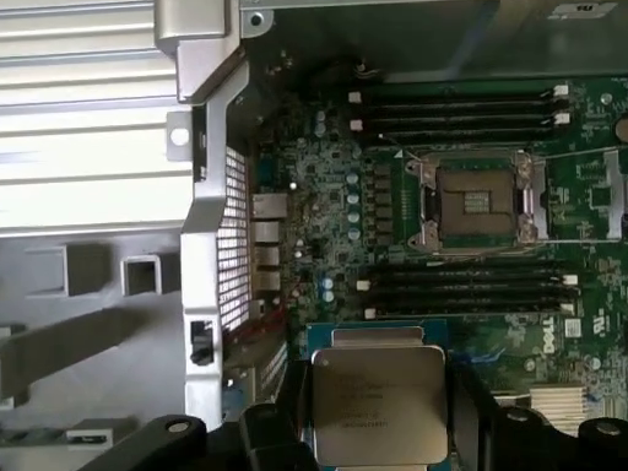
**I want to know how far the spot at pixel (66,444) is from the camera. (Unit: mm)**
About 372 mm

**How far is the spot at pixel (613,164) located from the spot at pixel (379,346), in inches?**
About 11.7 in

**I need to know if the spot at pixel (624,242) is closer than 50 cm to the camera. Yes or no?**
Yes

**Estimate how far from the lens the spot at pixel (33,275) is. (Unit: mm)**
About 401 mm

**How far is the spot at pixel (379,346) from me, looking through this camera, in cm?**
About 14.5 cm

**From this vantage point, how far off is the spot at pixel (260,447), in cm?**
About 9.4 cm

